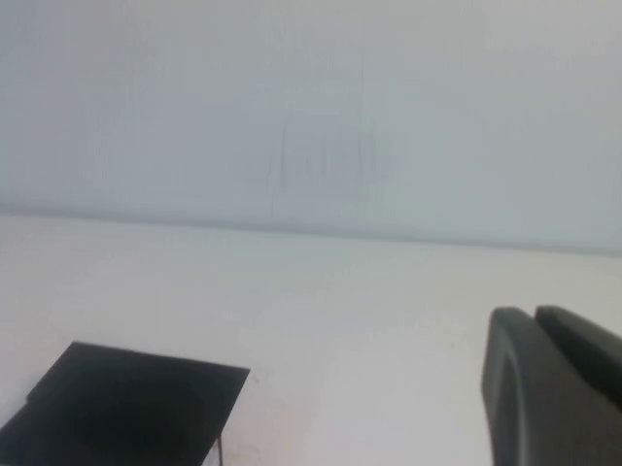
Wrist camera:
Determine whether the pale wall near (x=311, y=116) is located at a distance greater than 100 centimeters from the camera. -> no
